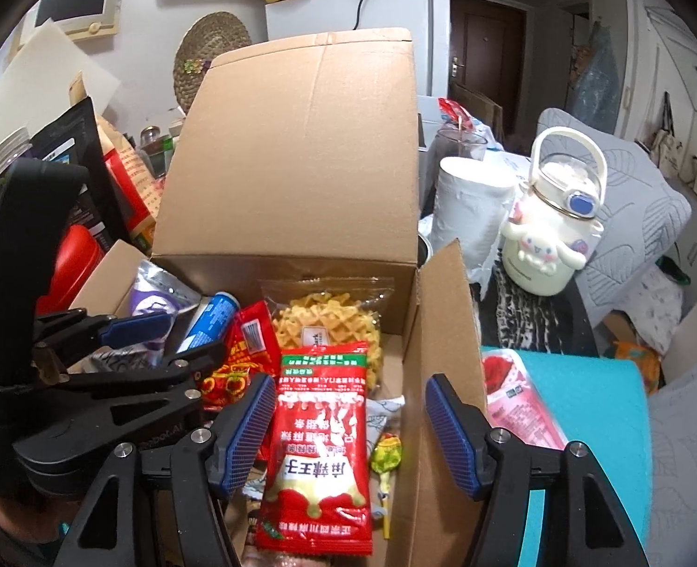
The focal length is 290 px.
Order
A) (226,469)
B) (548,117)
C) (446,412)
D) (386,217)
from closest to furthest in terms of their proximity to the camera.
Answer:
(226,469) < (446,412) < (386,217) < (548,117)

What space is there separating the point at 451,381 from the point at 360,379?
6.6cm

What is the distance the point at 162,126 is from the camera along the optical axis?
0.45 metres

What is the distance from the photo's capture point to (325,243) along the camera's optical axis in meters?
0.20

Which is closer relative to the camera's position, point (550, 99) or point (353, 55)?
point (353, 55)

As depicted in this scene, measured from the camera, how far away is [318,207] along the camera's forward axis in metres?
0.20

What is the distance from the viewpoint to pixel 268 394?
0.11 metres

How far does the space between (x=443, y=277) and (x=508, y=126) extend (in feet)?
12.45

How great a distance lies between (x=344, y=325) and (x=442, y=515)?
14.3 centimetres

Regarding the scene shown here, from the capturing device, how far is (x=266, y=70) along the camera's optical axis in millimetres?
221

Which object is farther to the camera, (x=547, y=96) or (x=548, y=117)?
(x=547, y=96)

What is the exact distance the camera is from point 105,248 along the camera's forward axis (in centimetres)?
22.6

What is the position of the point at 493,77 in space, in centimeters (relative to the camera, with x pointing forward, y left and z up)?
(241.3, -168.5, 245.9)

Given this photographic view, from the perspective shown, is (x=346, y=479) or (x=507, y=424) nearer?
(x=346, y=479)

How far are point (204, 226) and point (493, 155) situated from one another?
0.54 meters

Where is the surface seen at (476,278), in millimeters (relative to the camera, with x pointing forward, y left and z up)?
(296, -141, 7)

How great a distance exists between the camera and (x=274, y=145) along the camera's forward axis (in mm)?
208

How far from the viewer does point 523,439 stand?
0.553ft

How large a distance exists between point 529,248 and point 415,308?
16.4 cm

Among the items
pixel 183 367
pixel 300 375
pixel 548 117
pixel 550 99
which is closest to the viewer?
pixel 183 367

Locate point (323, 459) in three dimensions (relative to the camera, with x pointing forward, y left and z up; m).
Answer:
(0.129, 0.013, -0.091)

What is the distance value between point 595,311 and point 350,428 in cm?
40.4

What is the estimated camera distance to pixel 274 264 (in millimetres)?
207
